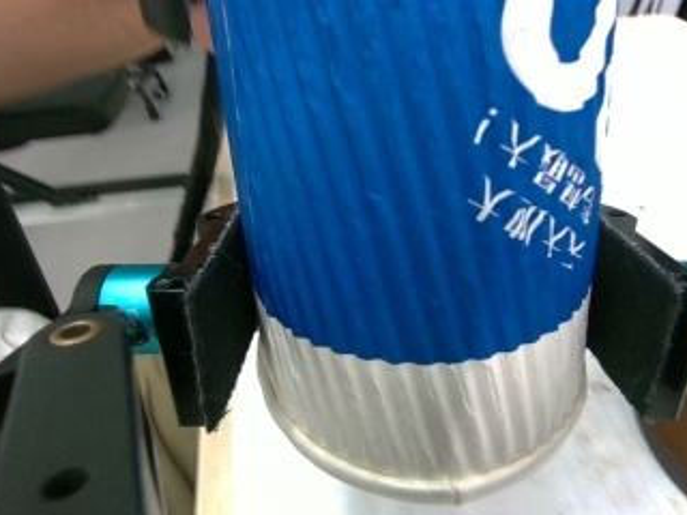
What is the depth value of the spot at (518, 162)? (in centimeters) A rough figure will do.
6
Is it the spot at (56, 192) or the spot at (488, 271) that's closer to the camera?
spot at (488, 271)
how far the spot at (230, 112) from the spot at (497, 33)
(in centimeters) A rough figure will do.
4
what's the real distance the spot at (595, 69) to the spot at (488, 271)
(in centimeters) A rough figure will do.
3
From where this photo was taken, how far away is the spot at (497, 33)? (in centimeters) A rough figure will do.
6
